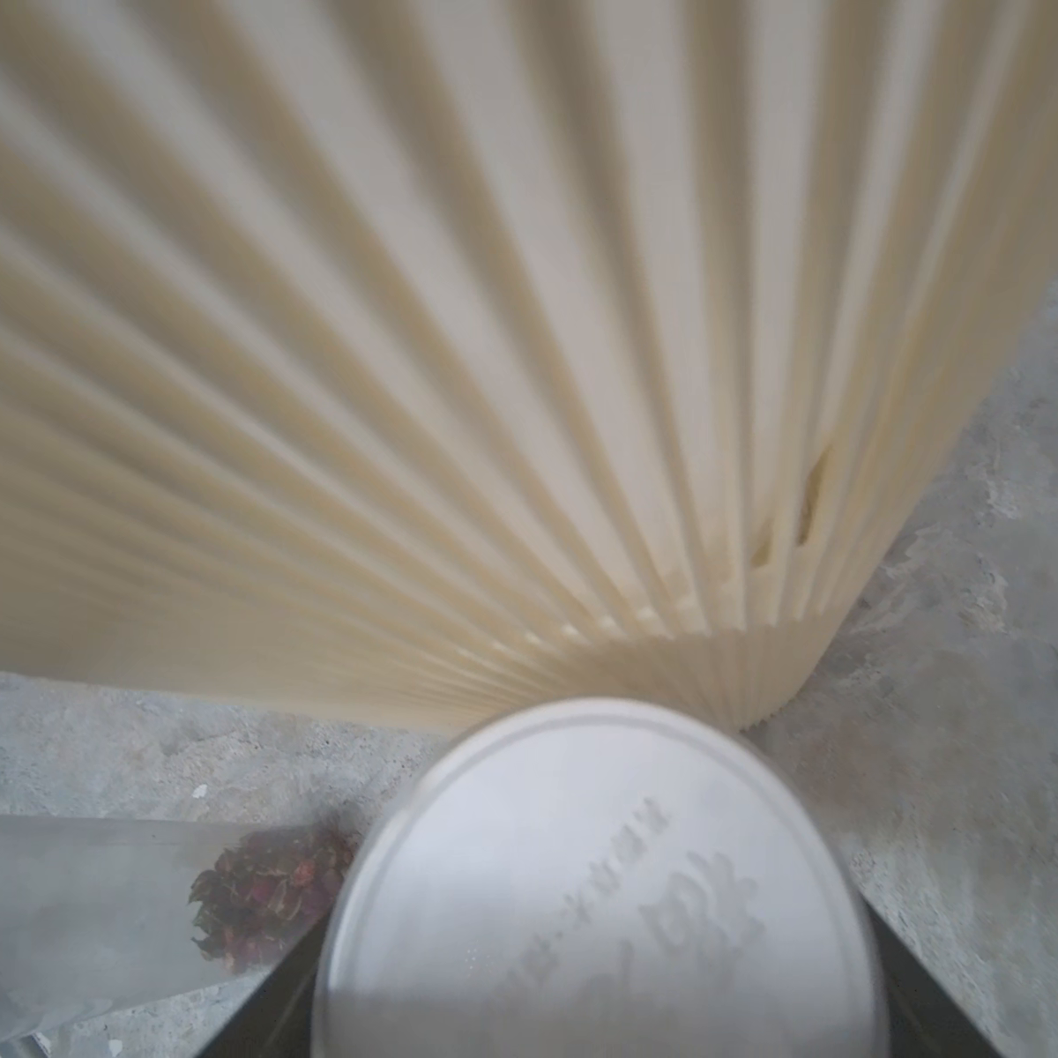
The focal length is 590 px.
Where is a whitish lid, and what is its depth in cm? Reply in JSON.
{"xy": [597, 894], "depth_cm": 6.9}
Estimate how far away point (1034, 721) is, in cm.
23.7
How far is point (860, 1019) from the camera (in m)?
0.07
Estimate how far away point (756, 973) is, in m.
0.07
